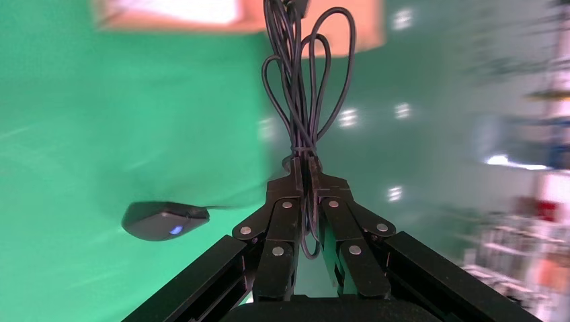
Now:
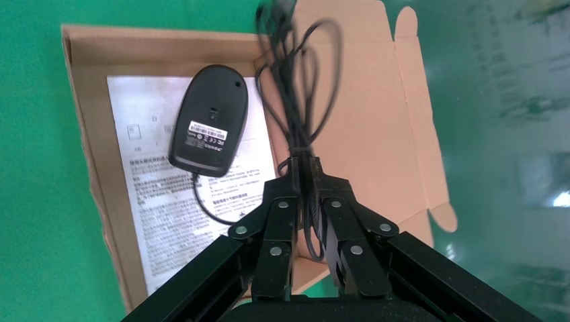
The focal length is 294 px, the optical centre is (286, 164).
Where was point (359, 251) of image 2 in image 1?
on the gripper
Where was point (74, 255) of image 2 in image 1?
out of view
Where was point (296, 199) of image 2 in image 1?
on the gripper
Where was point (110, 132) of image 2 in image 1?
out of view
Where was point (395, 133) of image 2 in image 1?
out of view
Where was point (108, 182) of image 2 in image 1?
out of view
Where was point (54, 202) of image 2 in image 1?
out of view
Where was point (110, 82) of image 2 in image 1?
out of view
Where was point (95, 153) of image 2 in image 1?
out of view
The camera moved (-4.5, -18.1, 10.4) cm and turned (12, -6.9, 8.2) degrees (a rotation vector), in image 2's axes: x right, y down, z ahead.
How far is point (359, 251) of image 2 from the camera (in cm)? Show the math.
In image 1: it moves with the camera, so can't triangulate
Estimated depth ~ 8.8 cm
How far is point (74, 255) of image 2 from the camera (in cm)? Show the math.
In image 1: out of view, so can't triangulate
Estimated depth ~ 22.1 cm
